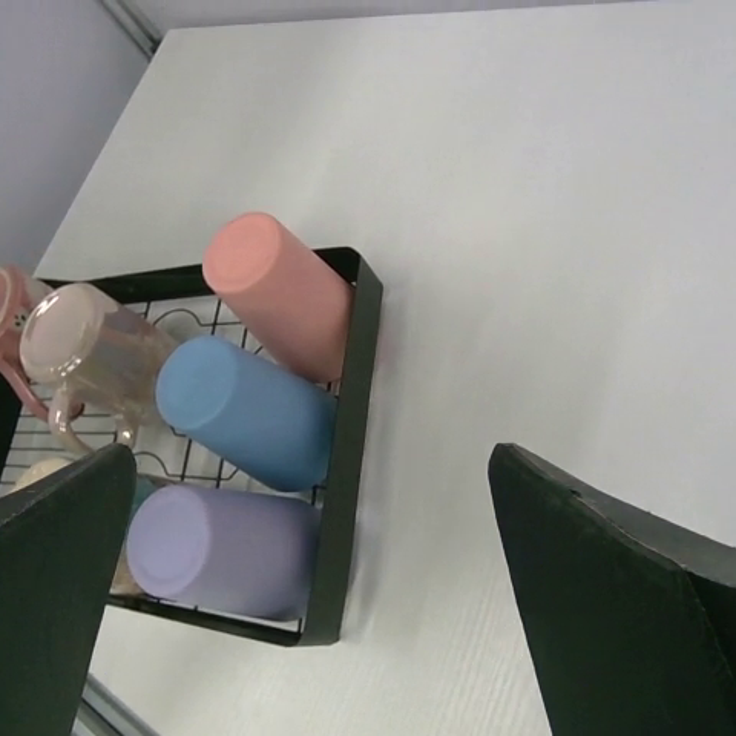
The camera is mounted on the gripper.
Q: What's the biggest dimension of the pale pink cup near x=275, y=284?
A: 12.3 cm
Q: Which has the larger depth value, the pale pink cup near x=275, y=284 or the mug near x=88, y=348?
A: The mug
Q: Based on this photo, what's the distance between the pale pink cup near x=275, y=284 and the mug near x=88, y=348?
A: 16.2 cm
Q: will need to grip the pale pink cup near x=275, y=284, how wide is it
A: 6.8 cm
